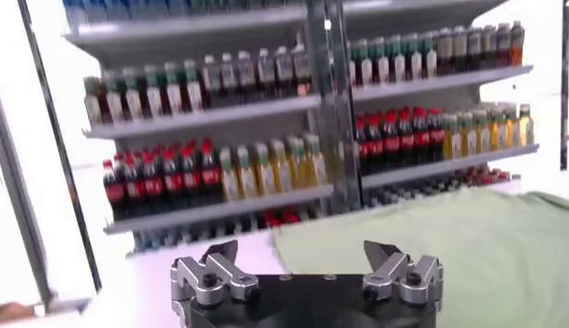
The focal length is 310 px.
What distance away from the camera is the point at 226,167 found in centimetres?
85.7

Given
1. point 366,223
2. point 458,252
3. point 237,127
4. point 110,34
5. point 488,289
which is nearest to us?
point 488,289

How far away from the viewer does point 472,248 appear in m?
0.417

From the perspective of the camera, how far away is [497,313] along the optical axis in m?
0.302

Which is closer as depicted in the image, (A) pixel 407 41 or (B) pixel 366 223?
(B) pixel 366 223

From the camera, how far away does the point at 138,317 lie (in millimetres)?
345

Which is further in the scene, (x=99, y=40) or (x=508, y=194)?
(x=99, y=40)

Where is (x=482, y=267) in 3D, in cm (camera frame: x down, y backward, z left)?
(12.7, -37.6, -24.4)

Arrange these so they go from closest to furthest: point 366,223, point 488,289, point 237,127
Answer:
point 488,289
point 366,223
point 237,127

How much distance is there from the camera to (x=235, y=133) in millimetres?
1035

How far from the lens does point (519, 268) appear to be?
0.368 m

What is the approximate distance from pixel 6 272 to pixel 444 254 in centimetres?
199.2

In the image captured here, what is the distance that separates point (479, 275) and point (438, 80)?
71.5cm

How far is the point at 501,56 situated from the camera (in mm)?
1021

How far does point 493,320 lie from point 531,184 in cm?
43.8

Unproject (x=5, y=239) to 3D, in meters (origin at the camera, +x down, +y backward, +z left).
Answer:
(0.374, -1.504, 1.389)

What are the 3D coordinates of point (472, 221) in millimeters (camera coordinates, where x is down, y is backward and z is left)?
(91, -487, -298)

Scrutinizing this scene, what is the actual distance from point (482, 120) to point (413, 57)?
0.314 metres

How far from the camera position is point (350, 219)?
53.2 cm

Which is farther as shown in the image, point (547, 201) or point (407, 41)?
point (407, 41)

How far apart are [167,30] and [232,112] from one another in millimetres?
292

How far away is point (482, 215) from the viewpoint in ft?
1.650

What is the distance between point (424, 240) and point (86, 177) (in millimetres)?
1242
